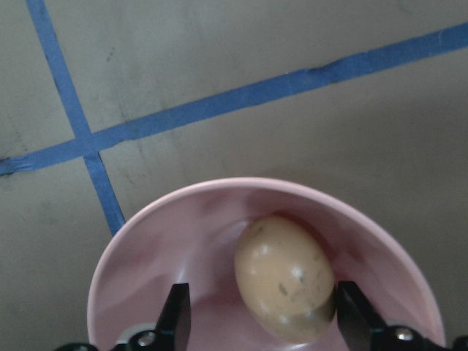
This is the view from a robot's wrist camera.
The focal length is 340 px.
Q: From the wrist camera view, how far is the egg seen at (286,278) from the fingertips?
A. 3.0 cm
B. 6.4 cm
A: A
